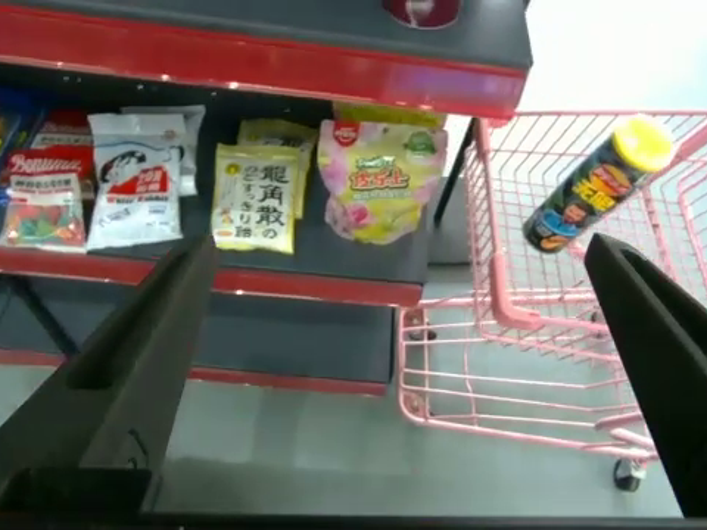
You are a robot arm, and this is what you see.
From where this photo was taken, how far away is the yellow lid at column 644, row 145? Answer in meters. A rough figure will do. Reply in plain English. In camera coordinates, the yellow lid at column 644, row 145 has a depth of 0.51 meters.
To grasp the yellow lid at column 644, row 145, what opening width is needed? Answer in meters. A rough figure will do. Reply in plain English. For the yellow lid at column 644, row 145, the width is 0.06 meters.
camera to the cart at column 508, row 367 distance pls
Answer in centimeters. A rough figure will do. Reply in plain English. Looking through the camera, the cart at column 508, row 367 is about 124 centimeters away.
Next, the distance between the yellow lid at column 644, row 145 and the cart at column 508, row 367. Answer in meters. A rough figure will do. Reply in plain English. As the crow flies, the yellow lid at column 644, row 145 to the cart at column 508, row 367 is 0.83 meters.
